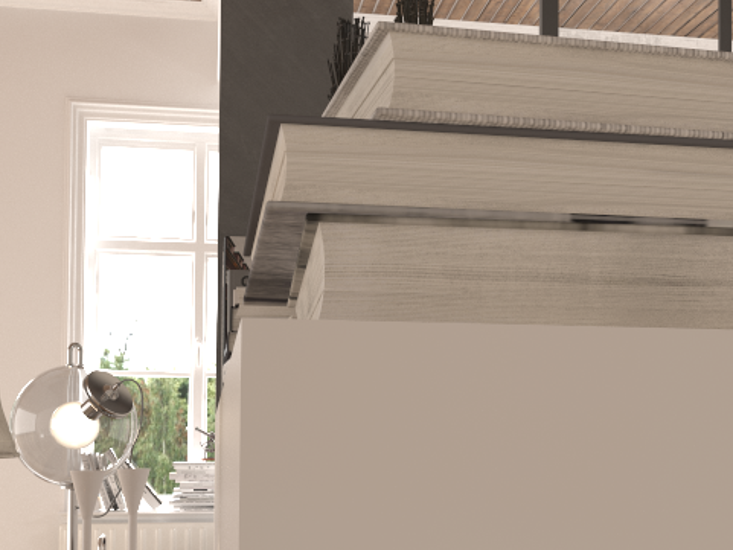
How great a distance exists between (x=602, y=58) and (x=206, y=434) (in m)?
6.34

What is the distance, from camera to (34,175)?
6.58 meters

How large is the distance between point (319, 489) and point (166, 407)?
6530 mm

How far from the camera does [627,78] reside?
342 mm

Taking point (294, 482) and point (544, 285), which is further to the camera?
point (544, 285)

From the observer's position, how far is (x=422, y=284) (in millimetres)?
335

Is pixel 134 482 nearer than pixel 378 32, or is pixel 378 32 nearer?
pixel 378 32

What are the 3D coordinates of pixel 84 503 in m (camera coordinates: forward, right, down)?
(1.57, -0.32, 0.26)

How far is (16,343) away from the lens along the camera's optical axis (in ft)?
21.3

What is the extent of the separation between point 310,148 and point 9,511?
6380mm

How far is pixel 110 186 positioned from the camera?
6.83m

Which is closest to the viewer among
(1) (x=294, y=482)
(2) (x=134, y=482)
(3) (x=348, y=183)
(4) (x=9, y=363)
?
(1) (x=294, y=482)

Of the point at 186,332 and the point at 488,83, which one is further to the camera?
the point at 186,332

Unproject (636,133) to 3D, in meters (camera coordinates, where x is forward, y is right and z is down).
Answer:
(0.34, 0.07, -0.04)

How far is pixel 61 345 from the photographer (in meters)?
6.51

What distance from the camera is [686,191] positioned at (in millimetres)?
343

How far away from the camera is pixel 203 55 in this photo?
674 cm

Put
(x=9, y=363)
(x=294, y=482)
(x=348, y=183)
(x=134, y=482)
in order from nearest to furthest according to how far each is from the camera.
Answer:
(x=294, y=482)
(x=348, y=183)
(x=134, y=482)
(x=9, y=363)

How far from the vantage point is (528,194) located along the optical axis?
0.34 m

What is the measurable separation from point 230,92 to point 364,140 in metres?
2.09

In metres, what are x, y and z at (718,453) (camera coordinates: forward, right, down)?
(0.32, 0.08, 0.04)

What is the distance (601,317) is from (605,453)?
4cm
